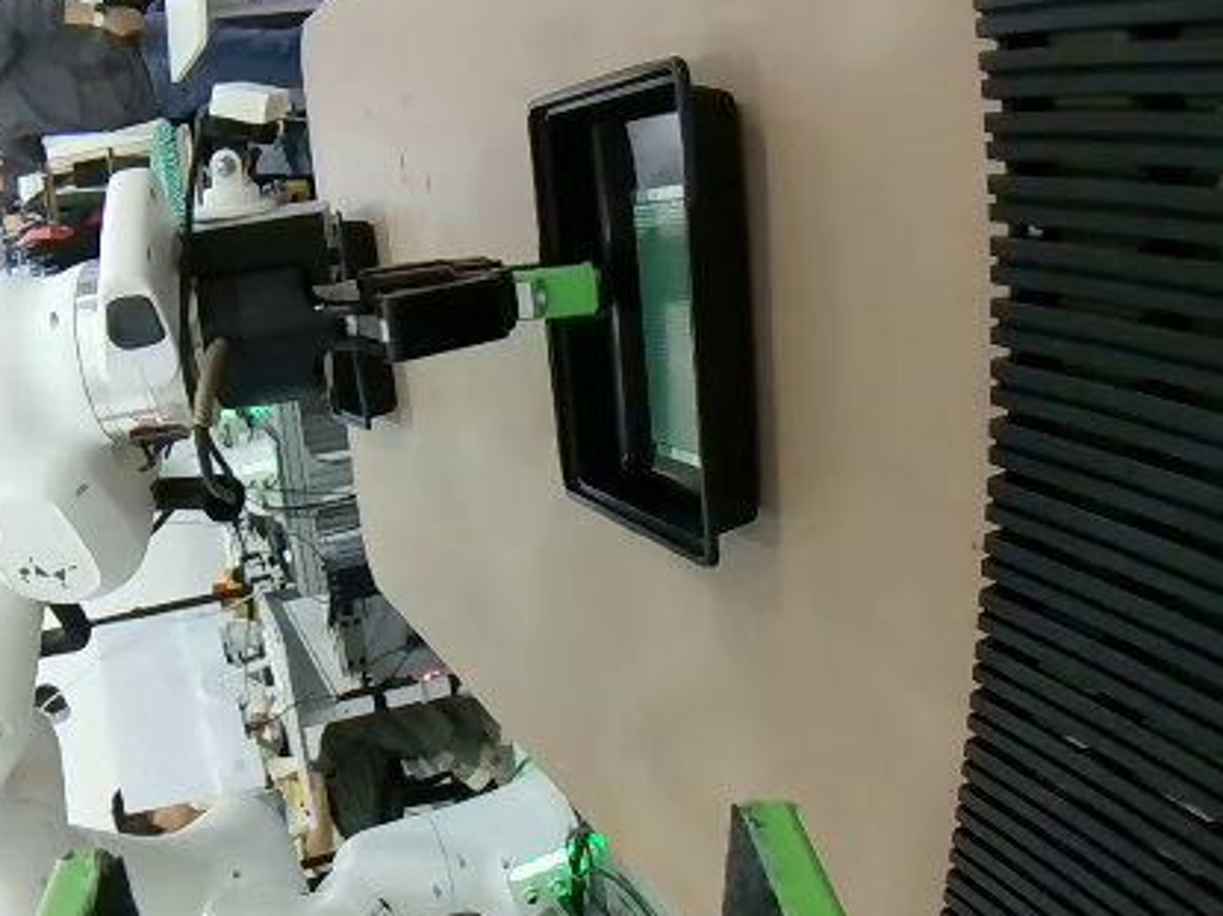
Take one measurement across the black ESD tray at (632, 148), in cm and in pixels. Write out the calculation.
Actual span ≈ 19.5 cm
Edge pixels: (628, 69), (672, 550)
Span in the image = sqrt((672 - 628)^2 + (550 - 69)^2) = 483 px
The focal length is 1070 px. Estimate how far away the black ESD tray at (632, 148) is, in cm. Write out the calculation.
Depth = focal length * actual span / span in the image = 1070 * 19.5 / 483 = 43.2 cm
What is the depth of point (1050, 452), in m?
0.239
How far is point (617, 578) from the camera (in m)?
0.555
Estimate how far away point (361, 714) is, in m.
2.823
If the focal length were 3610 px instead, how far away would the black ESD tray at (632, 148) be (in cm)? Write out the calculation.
Depth = focal length * actual span / span in the image = 3610 * 19.5 / 483 = 145.7 cm
